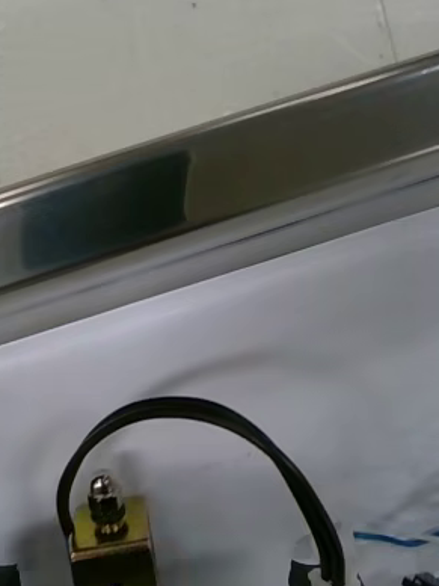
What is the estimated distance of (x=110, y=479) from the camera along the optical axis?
10.4 cm

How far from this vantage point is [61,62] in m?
0.098

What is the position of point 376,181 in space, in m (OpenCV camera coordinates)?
(0.022, -0.015, 0.085)

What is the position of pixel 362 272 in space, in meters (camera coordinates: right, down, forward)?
(0.026, -0.004, 0.113)

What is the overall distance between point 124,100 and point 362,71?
1.69 inches

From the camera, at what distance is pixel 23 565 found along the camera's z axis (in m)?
0.107

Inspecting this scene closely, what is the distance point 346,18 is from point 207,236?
0.175ft

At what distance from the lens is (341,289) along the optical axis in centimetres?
11.3

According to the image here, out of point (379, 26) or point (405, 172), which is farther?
point (379, 26)

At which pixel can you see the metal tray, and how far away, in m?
(174,192), 0.077 m

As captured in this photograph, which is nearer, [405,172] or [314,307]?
[405,172]

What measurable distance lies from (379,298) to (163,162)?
0.056 meters

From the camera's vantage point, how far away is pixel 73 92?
99 millimetres

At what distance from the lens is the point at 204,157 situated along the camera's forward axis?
0.254ft

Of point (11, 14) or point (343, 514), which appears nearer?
point (11, 14)

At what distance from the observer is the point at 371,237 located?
0.113 m

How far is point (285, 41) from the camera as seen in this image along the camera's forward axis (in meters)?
0.105

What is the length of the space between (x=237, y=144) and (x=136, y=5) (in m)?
0.040
